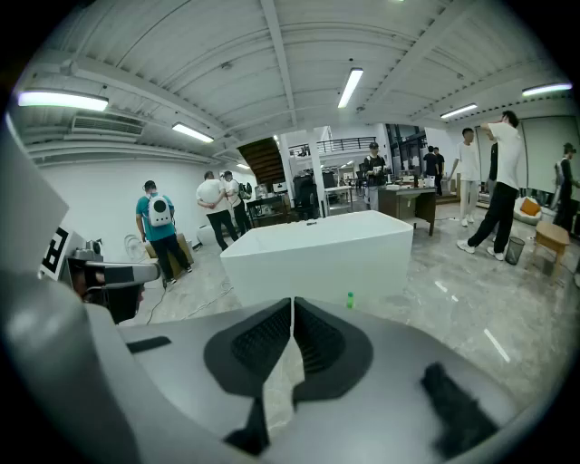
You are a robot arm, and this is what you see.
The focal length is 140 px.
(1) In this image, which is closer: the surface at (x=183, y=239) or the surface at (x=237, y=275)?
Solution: surface at (x=237, y=275)
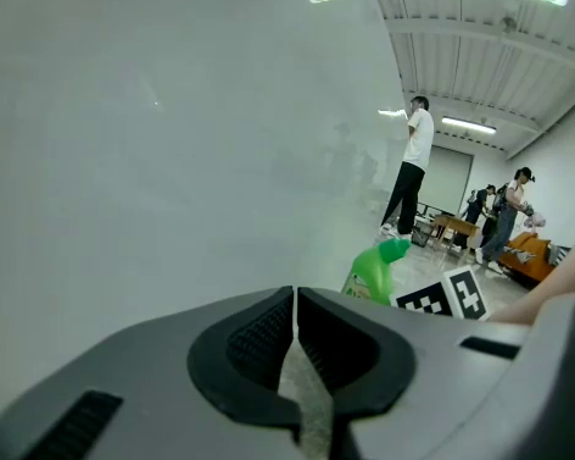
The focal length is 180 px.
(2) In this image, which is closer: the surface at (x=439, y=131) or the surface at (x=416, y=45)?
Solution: surface at (x=416, y=45)
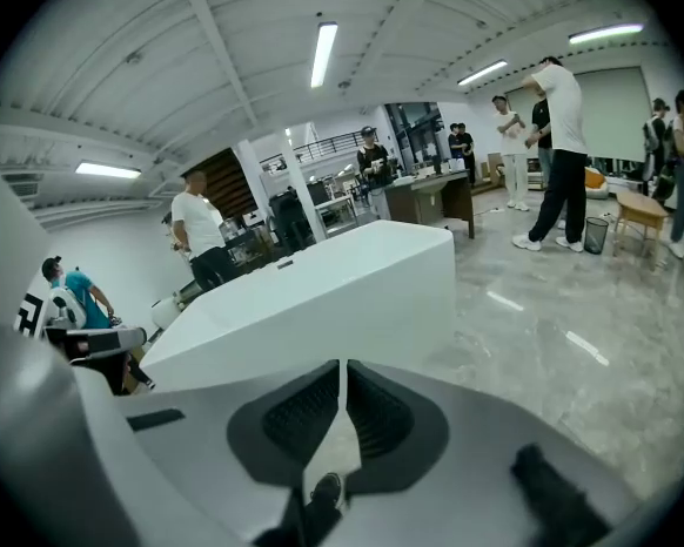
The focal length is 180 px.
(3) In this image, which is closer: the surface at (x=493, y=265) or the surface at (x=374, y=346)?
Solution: surface at (x=374, y=346)
